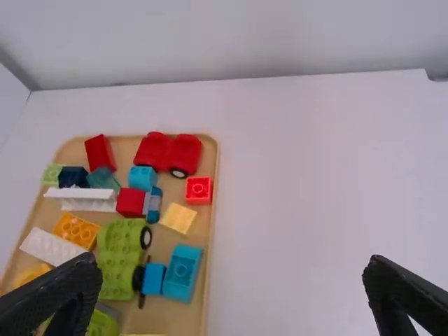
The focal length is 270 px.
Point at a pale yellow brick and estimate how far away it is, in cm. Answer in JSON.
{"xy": [178, 219], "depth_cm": 34.3}
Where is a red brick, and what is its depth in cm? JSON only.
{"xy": [199, 190], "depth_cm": 36.5}
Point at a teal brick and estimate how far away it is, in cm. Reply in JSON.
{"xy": [183, 271], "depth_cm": 31.0}
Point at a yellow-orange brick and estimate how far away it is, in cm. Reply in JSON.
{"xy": [75, 229], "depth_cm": 35.8}
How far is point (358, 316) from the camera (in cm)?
28.6
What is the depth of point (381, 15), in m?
0.391
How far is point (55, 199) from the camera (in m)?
0.404
